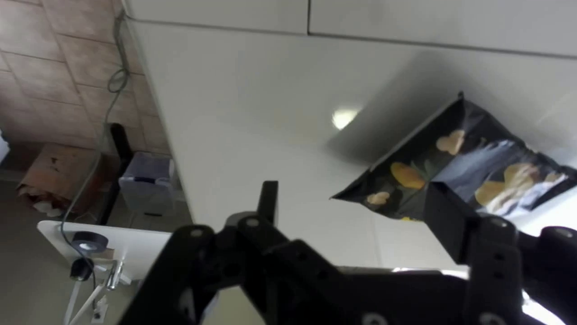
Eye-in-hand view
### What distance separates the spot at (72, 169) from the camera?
Approx. 158.9cm

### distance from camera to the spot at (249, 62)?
Approx. 23.3cm

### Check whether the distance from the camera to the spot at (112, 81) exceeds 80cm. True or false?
True

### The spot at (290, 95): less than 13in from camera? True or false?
True

